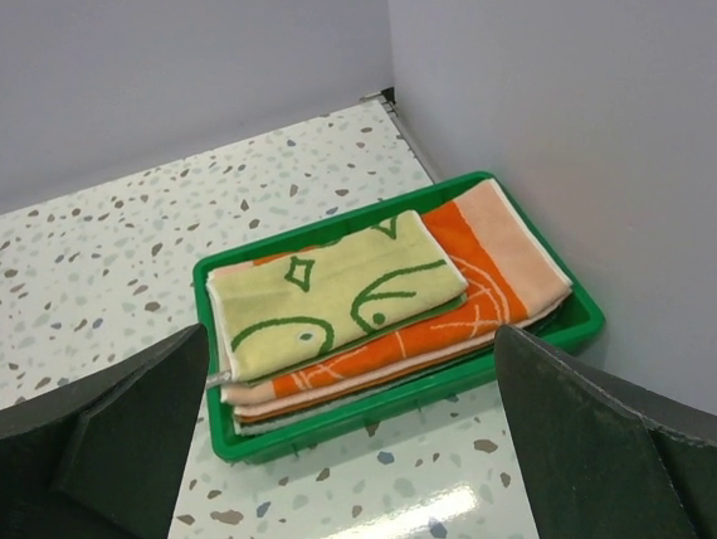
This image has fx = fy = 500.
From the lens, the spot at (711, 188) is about 31 centimetres away.
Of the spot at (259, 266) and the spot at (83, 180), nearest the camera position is the spot at (259, 266).
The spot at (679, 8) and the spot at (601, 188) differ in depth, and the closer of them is the spot at (679, 8).
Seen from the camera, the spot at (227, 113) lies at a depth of 83 centimetres.
